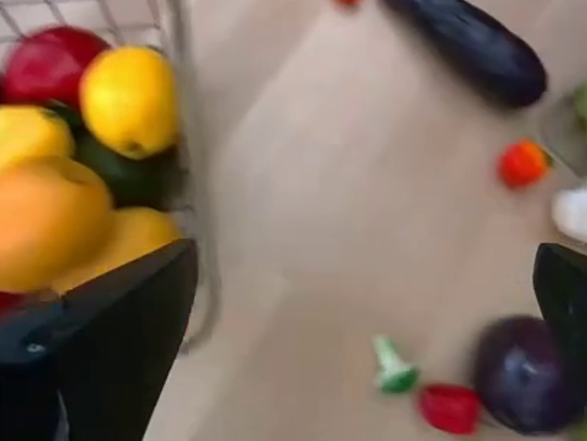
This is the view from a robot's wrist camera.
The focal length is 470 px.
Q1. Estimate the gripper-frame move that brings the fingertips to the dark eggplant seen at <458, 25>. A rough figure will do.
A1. Move the gripper 9 centimetres right, 5 centimetres up and 25 centimetres forward.

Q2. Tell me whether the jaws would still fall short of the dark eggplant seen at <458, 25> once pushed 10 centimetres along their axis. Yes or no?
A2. Yes.

